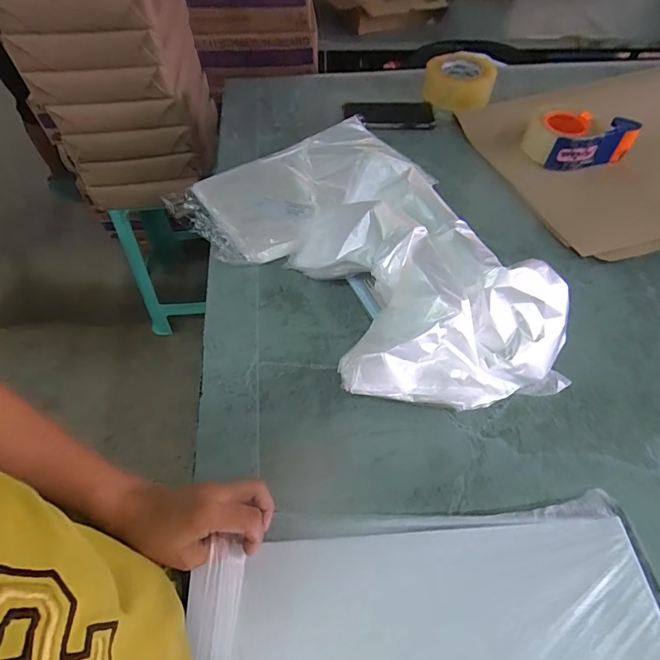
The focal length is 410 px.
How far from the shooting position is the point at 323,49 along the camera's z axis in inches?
54.15

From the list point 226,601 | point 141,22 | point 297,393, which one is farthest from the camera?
point 141,22

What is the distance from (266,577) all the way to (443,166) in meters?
0.667

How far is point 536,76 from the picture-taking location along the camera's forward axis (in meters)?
1.006

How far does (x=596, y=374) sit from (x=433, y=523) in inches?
10.79

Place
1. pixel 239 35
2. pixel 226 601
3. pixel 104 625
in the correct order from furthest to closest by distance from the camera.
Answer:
pixel 239 35
pixel 226 601
pixel 104 625

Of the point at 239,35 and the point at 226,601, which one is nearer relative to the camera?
the point at 226,601

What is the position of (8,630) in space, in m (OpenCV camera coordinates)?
(-0.121, 0.113, 0.156)

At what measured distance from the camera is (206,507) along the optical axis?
1.062 ft

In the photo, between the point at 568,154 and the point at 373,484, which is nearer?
the point at 373,484

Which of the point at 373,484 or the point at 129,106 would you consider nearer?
the point at 373,484

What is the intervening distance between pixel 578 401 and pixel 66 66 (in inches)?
47.35

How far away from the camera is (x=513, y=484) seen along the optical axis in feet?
1.334

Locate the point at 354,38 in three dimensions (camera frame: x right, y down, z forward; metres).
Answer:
(0.081, -0.982, 1.391)

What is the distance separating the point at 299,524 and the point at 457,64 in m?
0.962

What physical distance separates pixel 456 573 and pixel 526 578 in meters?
0.058

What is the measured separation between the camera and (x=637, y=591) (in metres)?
0.342

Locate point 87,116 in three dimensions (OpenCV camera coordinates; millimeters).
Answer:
(-545, -480, 929)

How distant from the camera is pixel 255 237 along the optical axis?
57.8 centimetres

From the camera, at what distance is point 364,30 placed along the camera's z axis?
135.9 cm

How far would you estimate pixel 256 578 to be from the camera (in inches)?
13.57

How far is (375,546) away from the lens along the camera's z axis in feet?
1.193

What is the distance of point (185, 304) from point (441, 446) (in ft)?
3.961
